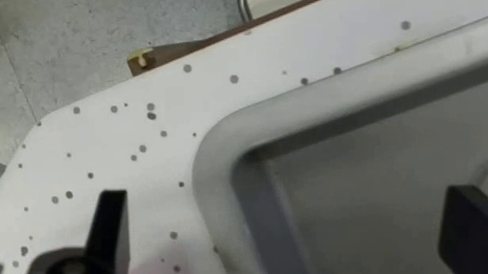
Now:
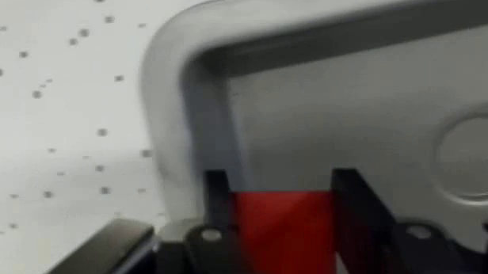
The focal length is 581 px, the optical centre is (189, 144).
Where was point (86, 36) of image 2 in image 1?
[145, 151]
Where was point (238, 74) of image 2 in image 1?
[275, 155]
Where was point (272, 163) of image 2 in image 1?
[322, 229]
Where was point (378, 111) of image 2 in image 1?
[413, 166]
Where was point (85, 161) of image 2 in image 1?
[162, 263]
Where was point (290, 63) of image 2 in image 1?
[324, 136]
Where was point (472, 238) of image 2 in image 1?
out of view
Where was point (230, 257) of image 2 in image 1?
on the gripper
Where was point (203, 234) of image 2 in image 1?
on the gripper
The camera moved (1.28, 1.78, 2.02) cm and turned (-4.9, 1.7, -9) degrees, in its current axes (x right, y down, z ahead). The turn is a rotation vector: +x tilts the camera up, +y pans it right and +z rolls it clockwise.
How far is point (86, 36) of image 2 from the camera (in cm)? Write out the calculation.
Same point in image 1: (145, 151)
Lens distortion: small
Without the rotation = (145, 151) rotated by (4.9, -1.7, 9) degrees = (131, 93)
Shift in y = 93 - 36 = 57 px
Pixels from centre = 93 - 144 = -51 px
Depth = (focal length * move down - pixels from centre * move ahead) / shift = (581 * 1.78 - (-51) * 2.02) / 57 = (1034.18 - (-103.02)) / 57 = 1137.2 / 57 = 20.0 cm
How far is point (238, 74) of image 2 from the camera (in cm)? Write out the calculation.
Same point in image 1: (275, 155)
Lens distortion: small
Without the rotation = (275, 155) rotated by (4.9, -1.7, 9) degrees = (259, 117)
Shift in y = 117 - 74 = 43 px
Pixels from centre = 117 - 144 = -27 px
Depth = (focal length * move down - pixels from centre * move ahead) / shift = (581 * 1.78 - (-27) * 2.02) / 43 = (1034.18 - (-54.54)) / 43 = 1088.72 / 43 = 25.3 cm
